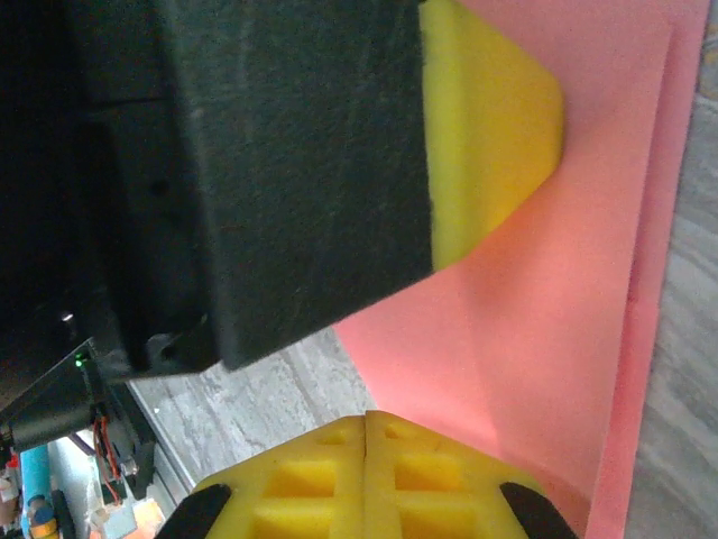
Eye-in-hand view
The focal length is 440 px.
How long would a straight line from point (570,384) to point (21,167) be in centimeters? Answer in JSON. Answer: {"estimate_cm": 9.9}
Where along the depth axis is point (81,58), counting from the camera in centimeters? Answer in JSON. Answer: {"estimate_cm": 5.4}
how far is point (655,363) from point (652,284) in real life
Report lengths in centimeters. Answer in JSON. Answer: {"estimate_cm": 1.4}
From point (155,207), how far is point (427,422) in centimeters? Answer in JSON. Answer: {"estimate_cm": 8.9}
Which of point (570,384) and point (21,167) is the camera farther from? Answer in JSON. Answer: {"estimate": "point (570,384)"}
Which one is less deep in the scene, point (427,422) or point (655,363)? Answer in JSON. Answer: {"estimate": "point (655,363)"}
What depth would a depth sensor at the camera report for point (652,284) in centimeters? Answer in JSON. Answer: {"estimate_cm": 7.6}
